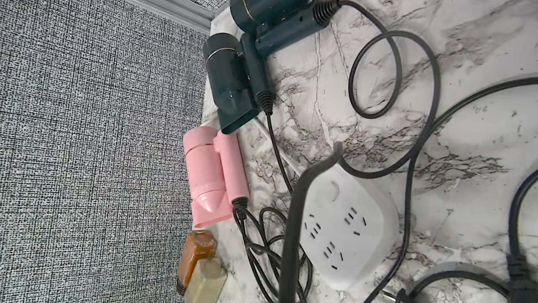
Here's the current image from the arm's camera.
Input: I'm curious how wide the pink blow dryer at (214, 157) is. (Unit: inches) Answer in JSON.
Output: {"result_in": 3.8}
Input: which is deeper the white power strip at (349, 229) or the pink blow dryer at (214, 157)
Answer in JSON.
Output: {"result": "pink blow dryer"}
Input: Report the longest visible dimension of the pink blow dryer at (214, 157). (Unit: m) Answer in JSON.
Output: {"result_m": 0.157}
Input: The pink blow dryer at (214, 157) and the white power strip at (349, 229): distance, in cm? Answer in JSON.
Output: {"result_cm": 28.8}
